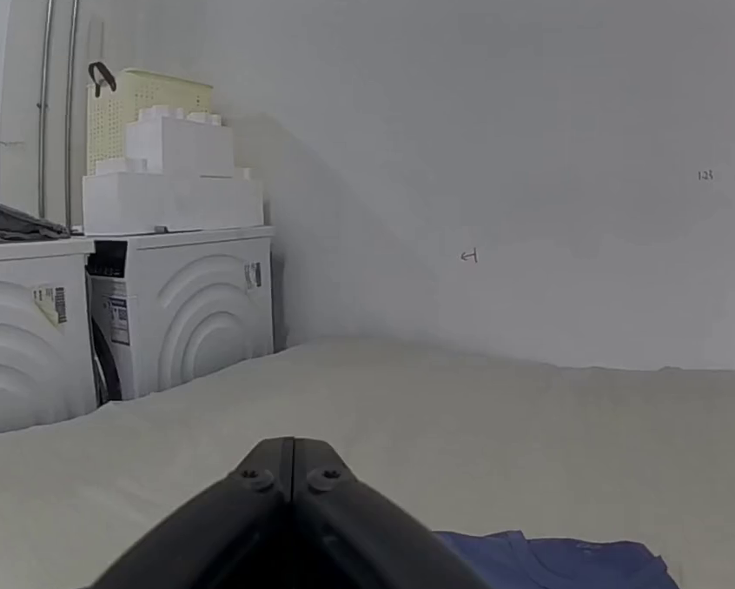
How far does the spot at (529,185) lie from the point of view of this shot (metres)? ~1.244 metres
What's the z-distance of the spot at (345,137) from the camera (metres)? ~1.466 metres
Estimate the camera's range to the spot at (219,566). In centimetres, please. ~6.8 centimetres
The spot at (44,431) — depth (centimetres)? ~70.0 centimetres
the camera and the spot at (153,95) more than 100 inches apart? Nope
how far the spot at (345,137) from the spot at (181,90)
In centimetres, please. ~54.5 centimetres
